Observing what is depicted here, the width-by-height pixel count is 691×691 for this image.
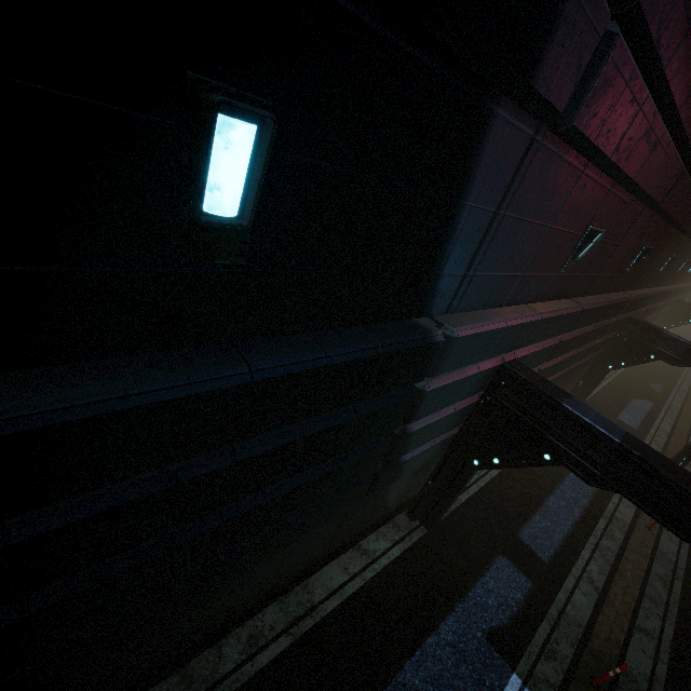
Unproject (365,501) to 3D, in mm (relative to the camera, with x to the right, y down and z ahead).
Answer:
(406, 3168, 7016)

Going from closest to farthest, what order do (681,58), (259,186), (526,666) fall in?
(259,186) → (681,58) → (526,666)

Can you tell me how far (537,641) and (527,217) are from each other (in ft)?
28.3

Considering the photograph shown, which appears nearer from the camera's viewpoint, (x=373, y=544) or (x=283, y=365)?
(x=283, y=365)

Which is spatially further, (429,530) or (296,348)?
(429,530)

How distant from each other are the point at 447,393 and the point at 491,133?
12.3 ft

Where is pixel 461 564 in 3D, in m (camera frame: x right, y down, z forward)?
(2.79, 5.26, 8.30)

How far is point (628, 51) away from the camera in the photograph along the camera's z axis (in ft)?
11.0

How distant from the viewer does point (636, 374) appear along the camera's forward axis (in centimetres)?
2403

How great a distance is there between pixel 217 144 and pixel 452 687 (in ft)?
29.1

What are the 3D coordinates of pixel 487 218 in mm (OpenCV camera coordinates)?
(1566, -1399, 3811)

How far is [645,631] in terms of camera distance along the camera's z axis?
826 centimetres

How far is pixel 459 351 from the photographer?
4945mm

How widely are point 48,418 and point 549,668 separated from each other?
9802 mm

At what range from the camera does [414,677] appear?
6203mm

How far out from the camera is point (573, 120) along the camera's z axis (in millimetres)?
3361

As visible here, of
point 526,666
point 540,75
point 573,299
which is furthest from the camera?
point 573,299

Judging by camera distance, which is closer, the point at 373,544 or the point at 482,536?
the point at 373,544

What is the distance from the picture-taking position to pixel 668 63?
3898 mm

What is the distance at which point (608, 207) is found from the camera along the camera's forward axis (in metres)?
6.01

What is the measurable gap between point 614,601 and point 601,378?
9930 mm

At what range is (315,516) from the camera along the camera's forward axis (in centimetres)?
515

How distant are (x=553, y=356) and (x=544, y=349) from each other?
149 centimetres
